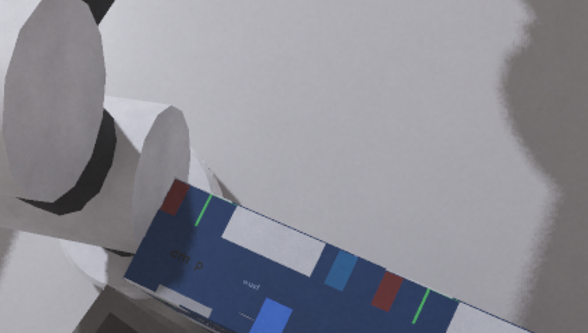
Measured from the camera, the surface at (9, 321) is 72.6cm away.
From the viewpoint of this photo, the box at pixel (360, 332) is 38.4cm away.
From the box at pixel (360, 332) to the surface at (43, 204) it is 24.8cm.
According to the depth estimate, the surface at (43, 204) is 53.7cm from the camera.
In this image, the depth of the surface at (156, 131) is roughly 57.0cm.
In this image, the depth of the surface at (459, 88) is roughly 73.6cm.
